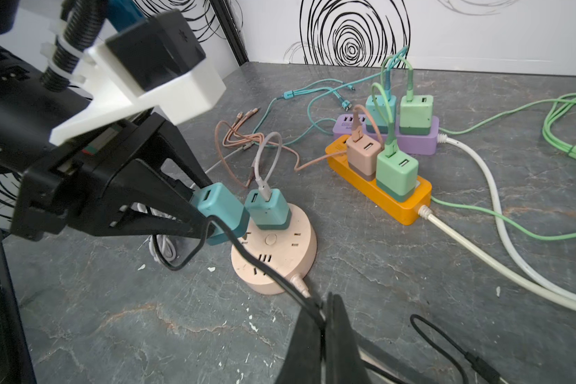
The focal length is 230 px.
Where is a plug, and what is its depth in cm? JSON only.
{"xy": [415, 105], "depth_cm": 30.3}
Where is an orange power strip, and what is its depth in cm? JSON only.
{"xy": [403, 211], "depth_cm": 26.5}
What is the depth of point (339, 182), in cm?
35.0
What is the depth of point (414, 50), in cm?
53.2
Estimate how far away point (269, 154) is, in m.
0.433
